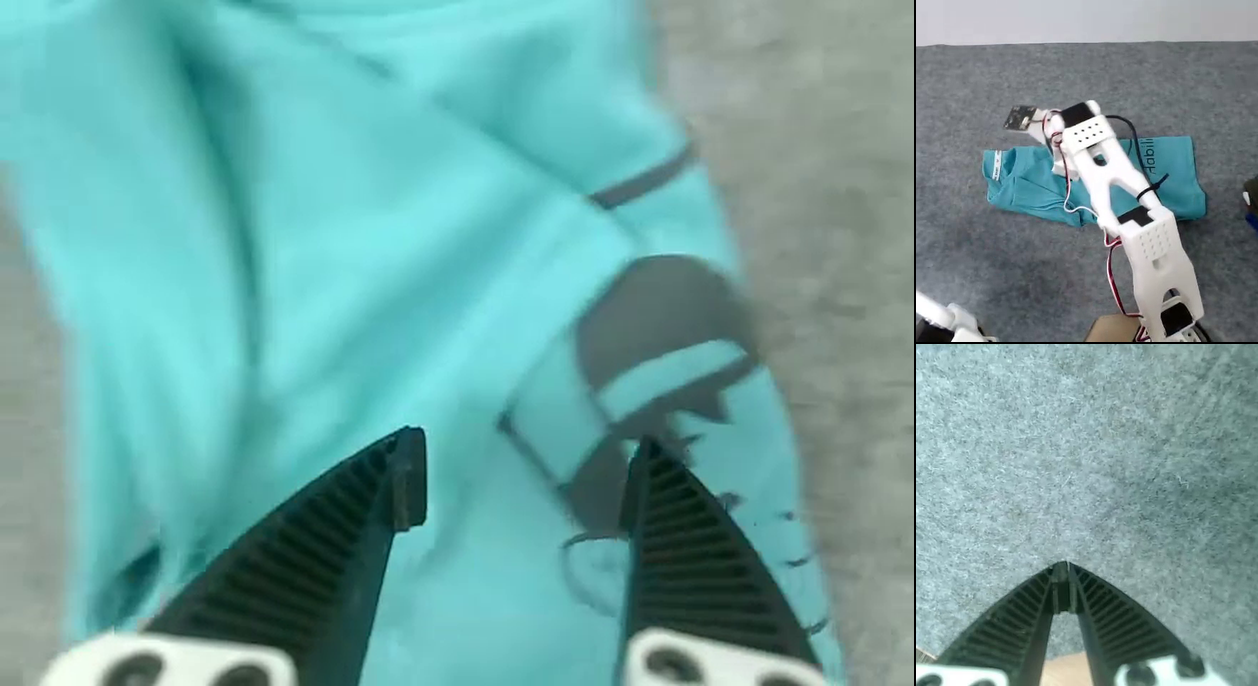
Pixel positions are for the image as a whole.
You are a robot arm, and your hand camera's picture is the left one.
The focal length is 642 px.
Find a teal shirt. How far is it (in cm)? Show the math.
Pixel: (358, 214)
Opposite edges: (69, 343), (752, 343)
Size in pixels = 752 − 69 = 683 px
True size ≈ 14.6 cm
Distance = focal length × true size / size in pixels = 642 × 14.6 / 683 = 13.7 cm
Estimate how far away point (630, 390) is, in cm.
13.8
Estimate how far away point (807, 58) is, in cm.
13.1
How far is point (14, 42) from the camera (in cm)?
11.3
